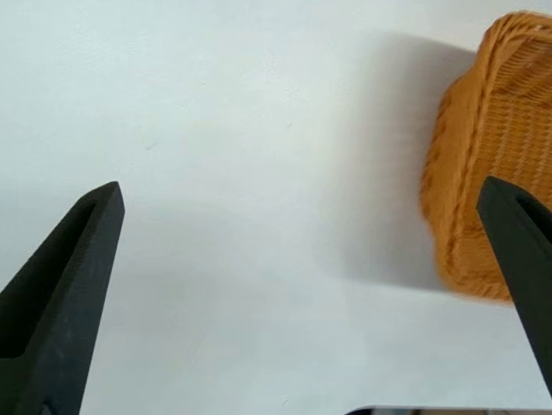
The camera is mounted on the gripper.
Input: ok so the surface at [506, 33] and the surface at [391, 251], which one is further away from the camera in this shot
A. the surface at [506, 33] B. the surface at [391, 251]
Output: B. the surface at [391, 251]
Input: Length of the straight line joining the surface at [391, 251] and the surface at [354, 73]?
A. 0.15 m B. 0.32 m
Output: A. 0.15 m
Input: For the surface at [354, 73] and the surface at [15, 35], which is farther from the camera?
A. the surface at [354, 73] B. the surface at [15, 35]
Output: A. the surface at [354, 73]
Input: The surface at [268, 56] is how far from the camera?
A. 0.25 m B. 0.39 m
Output: B. 0.39 m
Input: Depth to the surface at [218, 35], please.
A. 0.22 m B. 0.64 m C. 1.11 m D. 0.37 m
Output: D. 0.37 m
Input: Find the distance between the surface at [229, 164] and the camera.
A. 0.18 m B. 0.39 m C. 0.09 m D. 0.82 m
Output: B. 0.39 m
